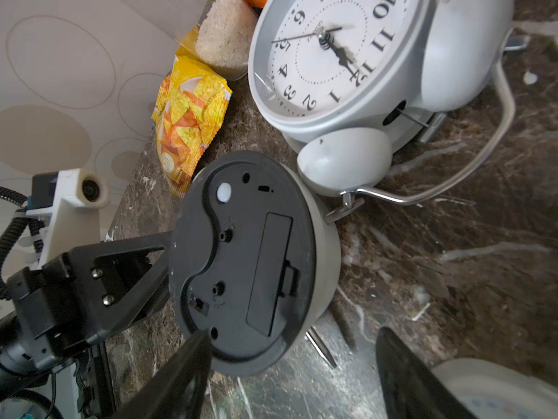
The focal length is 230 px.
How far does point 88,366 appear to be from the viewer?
36.3cm

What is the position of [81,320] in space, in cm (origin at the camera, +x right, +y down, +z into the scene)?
(-14.0, 7.3, 17.5)

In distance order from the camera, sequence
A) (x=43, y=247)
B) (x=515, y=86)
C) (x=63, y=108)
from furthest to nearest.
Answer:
1. (x=63, y=108)
2. (x=43, y=247)
3. (x=515, y=86)

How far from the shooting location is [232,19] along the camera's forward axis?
0.681 ft

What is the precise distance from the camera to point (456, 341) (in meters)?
0.110

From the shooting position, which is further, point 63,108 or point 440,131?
point 63,108

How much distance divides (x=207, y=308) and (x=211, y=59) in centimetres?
20.5

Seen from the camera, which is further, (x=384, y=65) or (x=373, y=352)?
(x=373, y=352)

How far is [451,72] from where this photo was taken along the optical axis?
8.6cm

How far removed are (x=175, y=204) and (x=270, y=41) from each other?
20.8 cm

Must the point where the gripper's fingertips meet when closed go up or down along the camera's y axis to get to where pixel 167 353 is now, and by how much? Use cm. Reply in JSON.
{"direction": "down", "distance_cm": 9.6}

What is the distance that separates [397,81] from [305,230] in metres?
0.073

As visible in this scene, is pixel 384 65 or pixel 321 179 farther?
pixel 321 179

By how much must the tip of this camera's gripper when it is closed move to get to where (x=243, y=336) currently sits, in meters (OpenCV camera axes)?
(-0.025, 0.013, 0.031)

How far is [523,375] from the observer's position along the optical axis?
0.094 m

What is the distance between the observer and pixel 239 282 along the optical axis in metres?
0.133

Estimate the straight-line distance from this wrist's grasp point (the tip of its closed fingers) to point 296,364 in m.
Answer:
0.084

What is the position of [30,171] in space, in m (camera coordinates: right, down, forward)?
(-0.370, -0.052, 0.371)

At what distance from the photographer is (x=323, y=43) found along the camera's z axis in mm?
128

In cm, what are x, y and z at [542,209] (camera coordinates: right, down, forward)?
(11.6, 0.0, 9.7)

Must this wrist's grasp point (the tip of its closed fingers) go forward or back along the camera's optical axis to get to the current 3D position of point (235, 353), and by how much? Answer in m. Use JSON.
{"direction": "forward", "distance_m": 0.033}

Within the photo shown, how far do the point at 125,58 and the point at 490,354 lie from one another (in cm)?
48.5

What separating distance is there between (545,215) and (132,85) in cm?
47.8

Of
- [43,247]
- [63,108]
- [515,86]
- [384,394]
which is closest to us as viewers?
[384,394]

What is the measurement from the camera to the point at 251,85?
0.147 m

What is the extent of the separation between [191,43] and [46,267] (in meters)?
0.222

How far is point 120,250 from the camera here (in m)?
0.186
